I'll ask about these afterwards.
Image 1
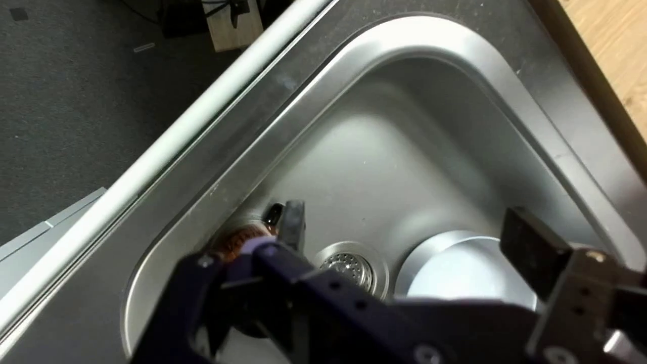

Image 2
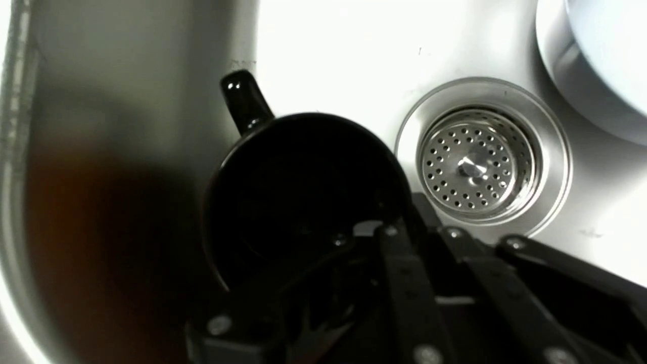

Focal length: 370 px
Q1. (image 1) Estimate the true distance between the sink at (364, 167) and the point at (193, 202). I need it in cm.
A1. 25.0 centimetres or so.

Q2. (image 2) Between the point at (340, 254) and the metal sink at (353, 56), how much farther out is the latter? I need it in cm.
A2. Just about 17.9 centimetres.

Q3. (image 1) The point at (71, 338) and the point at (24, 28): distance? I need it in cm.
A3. I get 114.9 centimetres.

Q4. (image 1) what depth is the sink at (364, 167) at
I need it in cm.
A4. I'd say 47.6 centimetres.

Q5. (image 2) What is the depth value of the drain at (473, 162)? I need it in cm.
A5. Maybe 27.8 centimetres.

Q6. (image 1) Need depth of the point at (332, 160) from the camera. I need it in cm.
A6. Somewhere near 46.4 centimetres.

